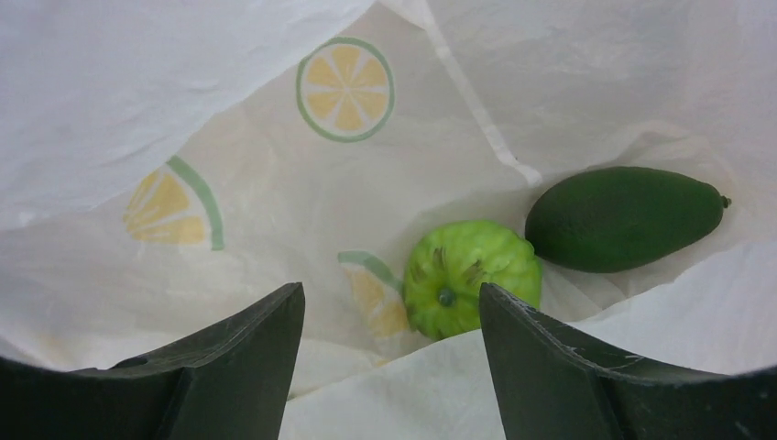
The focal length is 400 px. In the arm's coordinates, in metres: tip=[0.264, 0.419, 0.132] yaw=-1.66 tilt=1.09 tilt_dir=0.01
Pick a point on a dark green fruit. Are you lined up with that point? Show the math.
Dark green fruit: pixel (623, 218)
Spot straight below the gripper: (420, 309)
Offset right in the image ≈ 0.111 m
Offset up in the image ≈ 0.043 m
Image right, in the arm's axes = (cos(yaw), sin(yaw)) = (cos(-1.66), sin(-1.66)) = (-0.089, -0.996)
Image up, in the arm's axes = (-sin(yaw), cos(yaw)) = (0.996, -0.089)
Move = offset right · image right + offset up · image up = 0.111 · (-0.089, -0.996) + 0.043 · (0.996, -0.089) = (0.033, -0.114) m
New position = tip + move = (0.264, 0.419) + (0.033, -0.114) = (0.297, 0.305) m
Distance to move = √(0.033² + (-0.114)²) = 0.119 m
Lined up (within 0.02 m)? 0.119 ≥ 0.02, so no
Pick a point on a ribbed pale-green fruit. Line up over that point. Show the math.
Ribbed pale-green fruit: pixel (472, 275)
Spot straight below the gripper: (420, 309)
Offset right in the image ≈ 0.031 m
Offset up in the image ≈ 0.016 m
Image right, in the arm's axes = (cos(yaw), sin(yaw)) = (cos(-1.66), sin(-1.66)) = (-0.089, -0.996)
Image up, in the arm's axes = (-sin(yaw), cos(yaw)) = (0.996, -0.089)
Move = offset right · image right + offset up · image up = 0.031 · (-0.089, -0.996) + 0.016 · (0.996, -0.089) = (0.013, -0.032) m
New position = tip + move = (0.264, 0.419) + (0.013, -0.032) = (0.277, 0.387) m
Distance to move = √(0.013² + (-0.032)²) = 0.035 m
Lined up already (within 0.02 m)? 0.035 ≥ 0.02, so no
